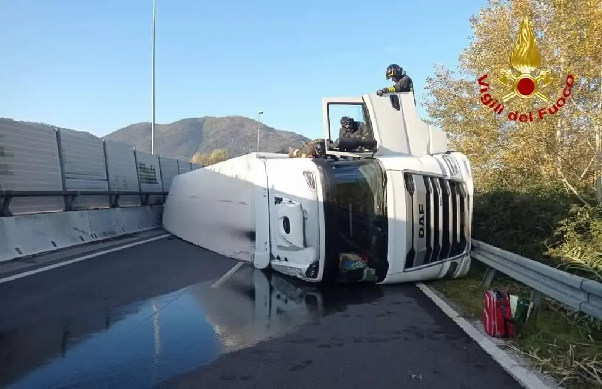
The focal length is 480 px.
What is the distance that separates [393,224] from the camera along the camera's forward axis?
6551 mm

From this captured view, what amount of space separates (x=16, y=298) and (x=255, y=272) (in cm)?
349

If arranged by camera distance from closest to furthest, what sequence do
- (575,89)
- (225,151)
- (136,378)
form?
(136,378) → (575,89) → (225,151)

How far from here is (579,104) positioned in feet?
37.2

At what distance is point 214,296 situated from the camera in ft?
20.8

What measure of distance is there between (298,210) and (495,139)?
907cm

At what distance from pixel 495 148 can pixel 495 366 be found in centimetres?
1123

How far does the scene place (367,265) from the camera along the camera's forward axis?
22.0ft

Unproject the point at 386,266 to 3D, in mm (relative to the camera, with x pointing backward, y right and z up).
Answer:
(-6652, 1192, -1000)

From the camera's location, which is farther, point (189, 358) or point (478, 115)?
point (478, 115)

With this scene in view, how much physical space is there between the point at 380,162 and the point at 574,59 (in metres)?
6.95

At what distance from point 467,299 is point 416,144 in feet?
9.59

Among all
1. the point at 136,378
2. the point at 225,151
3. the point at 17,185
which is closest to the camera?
the point at 136,378

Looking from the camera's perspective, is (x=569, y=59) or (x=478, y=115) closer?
(x=569, y=59)

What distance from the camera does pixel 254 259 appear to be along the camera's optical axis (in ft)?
25.8

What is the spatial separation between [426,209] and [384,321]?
210 centimetres

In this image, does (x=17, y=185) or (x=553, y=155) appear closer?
(x=17, y=185)

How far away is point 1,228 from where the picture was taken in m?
8.27

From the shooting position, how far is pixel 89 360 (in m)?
3.94

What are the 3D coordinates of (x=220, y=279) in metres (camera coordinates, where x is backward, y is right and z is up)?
(-7.50, -1.26, -1.34)

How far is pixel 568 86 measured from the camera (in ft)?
36.5

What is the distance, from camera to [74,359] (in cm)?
395

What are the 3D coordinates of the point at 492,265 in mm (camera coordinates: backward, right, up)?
(-6594, 2652, -983)
